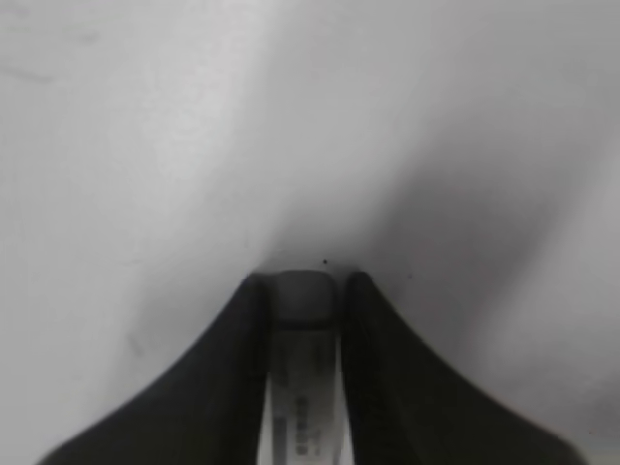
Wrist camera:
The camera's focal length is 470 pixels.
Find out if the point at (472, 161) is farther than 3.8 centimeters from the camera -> yes
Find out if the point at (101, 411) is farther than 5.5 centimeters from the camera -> yes
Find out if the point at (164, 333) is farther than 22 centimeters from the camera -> no
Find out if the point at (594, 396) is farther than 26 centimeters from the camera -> no
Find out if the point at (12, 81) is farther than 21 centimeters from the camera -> no
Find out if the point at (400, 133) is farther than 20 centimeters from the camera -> no
